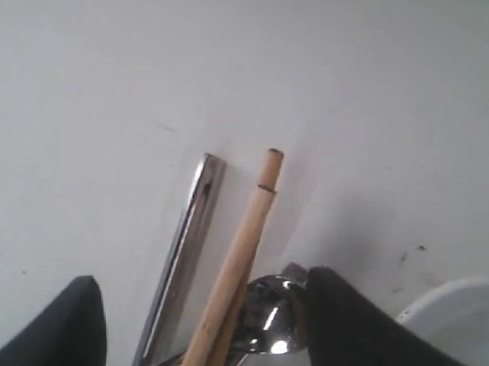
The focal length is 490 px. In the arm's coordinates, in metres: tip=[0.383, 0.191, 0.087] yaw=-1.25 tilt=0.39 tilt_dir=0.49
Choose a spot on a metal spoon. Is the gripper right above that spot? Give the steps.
Metal spoon: at (272, 319)
Spot straight below the gripper: (203, 288)
Offset right in the picture ≈ 0.027 m
Offset up in the picture ≈ -0.009 m
Picture right, in the arm's axes = (cos(yaw), sin(yaw)) = (cos(-1.25), sin(-1.25)) = (0.315, -0.949)
Picture up, in the arm's axes = (-sin(yaw), cos(yaw)) = (0.949, 0.315)
Move = offset right × picture right + offset up × picture up = 0.027 × (0.315, -0.949) + (-0.009) × (0.949, 0.315) = (0.000, -0.028) m
New position = tip + move = (0.383, 0.191) + (0.000, -0.028) = (0.383, 0.163) m
Distance to move = √(0.000² + (-0.028)²) = 0.028 m
Lined up (within 0.02 m)? 0.028 ≥ 0.02, so no
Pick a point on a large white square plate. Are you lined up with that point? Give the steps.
Large white square plate: at (460, 310)
Spot straight below the gripper: (203, 288)
Offset right in the picture ≈ 0.097 m
Offset up in the picture ≈ -0.005 m
Picture right, in the arm's axes = (cos(yaw), sin(yaw)) = (cos(-1.25), sin(-1.25)) = (0.315, -0.949)
Picture up, in the arm's axes = (-sin(yaw), cos(yaw)) = (0.949, 0.315)
Move = offset right × picture right + offset up × picture up = 0.097 × (0.315, -0.949) + (-0.005) × (0.949, 0.315) = (0.026, -0.094) m
New position = tip + move = (0.383, 0.191) + (0.026, -0.094) = (0.409, 0.097) m
Distance to move = √(0.026² + (-0.094)²) = 0.098 m
Lined up (within 0.02 m)? 0.098 ≥ 0.02, so no
